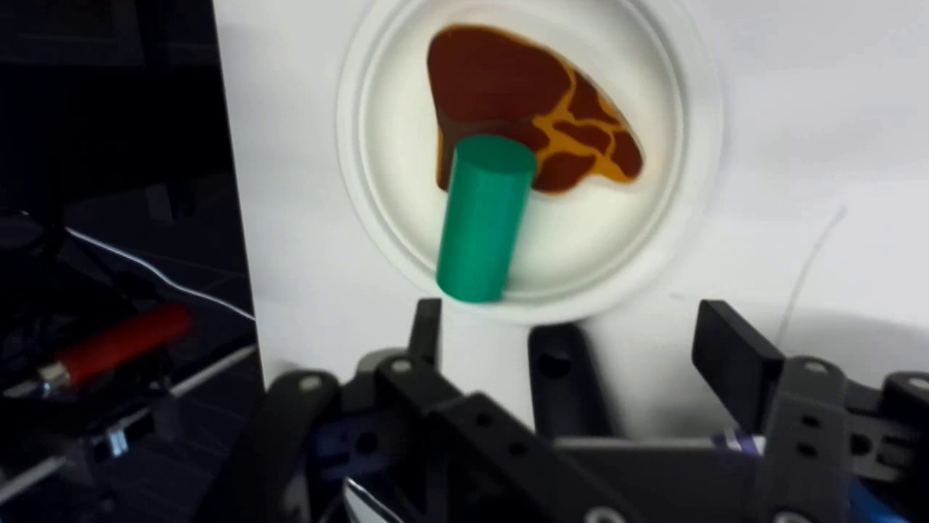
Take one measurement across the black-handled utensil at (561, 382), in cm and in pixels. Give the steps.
Actual span ≈ 2.8 cm
Opposite edges: (531, 386), (597, 379)
Span in the image = √((597 - 531)² + (386 - 379)²) = 66 px
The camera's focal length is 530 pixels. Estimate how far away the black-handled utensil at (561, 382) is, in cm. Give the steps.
Distance = focal length · actual span / span in the image = 530 · 2.8 / 66 = 22.5 cm
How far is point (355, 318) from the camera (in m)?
0.28
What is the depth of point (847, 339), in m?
0.20
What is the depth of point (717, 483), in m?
0.09
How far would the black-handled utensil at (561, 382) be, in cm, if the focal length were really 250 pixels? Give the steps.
Distance = focal length · actual span / span in the image = 250 · 2.8 / 66 = 10.6 cm
